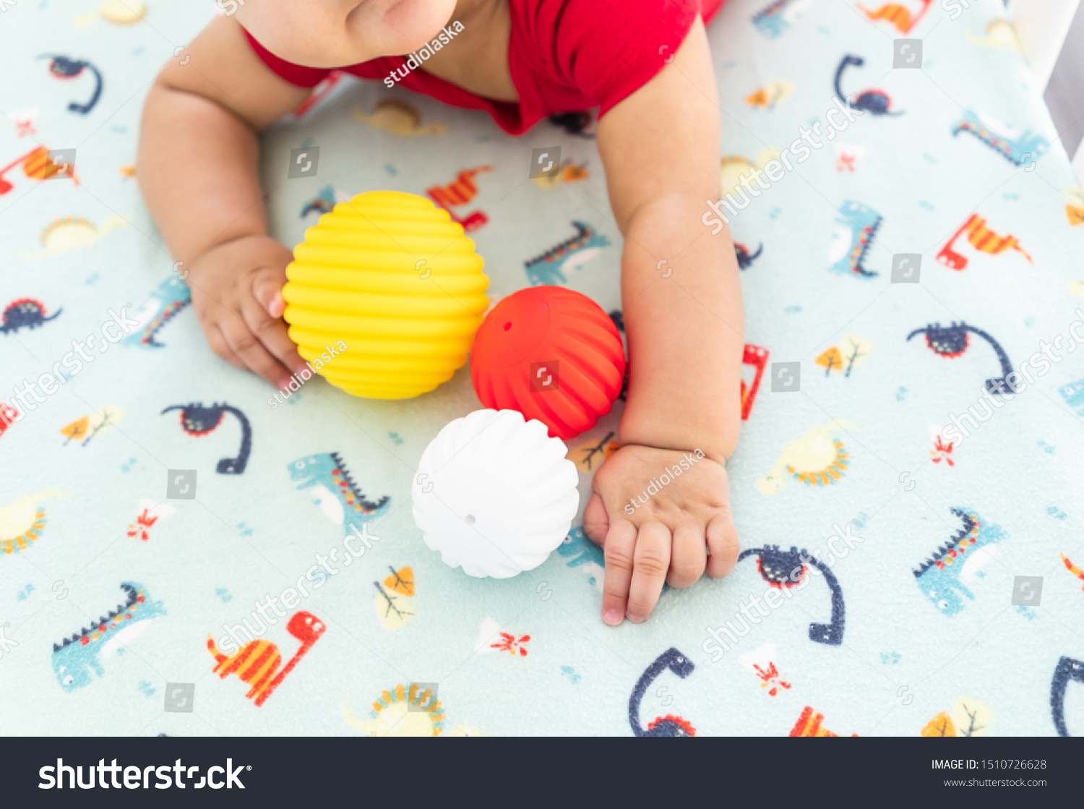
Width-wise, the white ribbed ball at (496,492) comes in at 0.072 meters.
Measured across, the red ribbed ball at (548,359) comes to 0.070 meters.
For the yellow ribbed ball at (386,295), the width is 0.095 meters.
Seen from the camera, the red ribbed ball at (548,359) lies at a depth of 0.506 meters.
